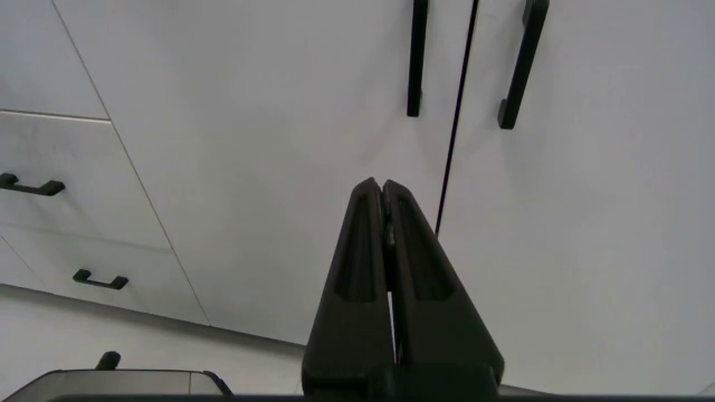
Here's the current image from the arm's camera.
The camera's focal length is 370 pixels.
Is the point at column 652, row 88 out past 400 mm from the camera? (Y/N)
N
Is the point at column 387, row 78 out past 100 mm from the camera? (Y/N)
Y
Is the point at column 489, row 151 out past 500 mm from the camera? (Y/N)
N
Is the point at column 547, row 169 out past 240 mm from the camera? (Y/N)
Y
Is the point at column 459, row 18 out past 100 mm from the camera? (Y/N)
Y
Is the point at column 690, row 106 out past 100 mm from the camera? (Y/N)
Y
